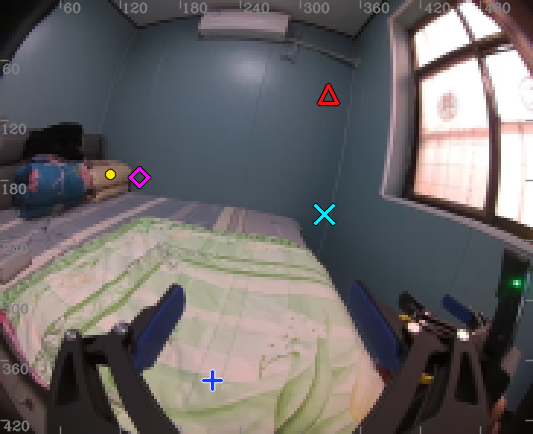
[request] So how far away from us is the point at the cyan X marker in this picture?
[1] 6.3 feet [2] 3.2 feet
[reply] 1
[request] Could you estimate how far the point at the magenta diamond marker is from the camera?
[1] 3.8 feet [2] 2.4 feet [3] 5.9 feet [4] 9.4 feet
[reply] 3
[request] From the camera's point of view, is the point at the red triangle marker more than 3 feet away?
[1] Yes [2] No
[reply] 1
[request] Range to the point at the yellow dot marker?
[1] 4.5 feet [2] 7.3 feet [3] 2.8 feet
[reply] 1
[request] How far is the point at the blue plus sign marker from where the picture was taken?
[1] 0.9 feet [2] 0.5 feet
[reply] 1
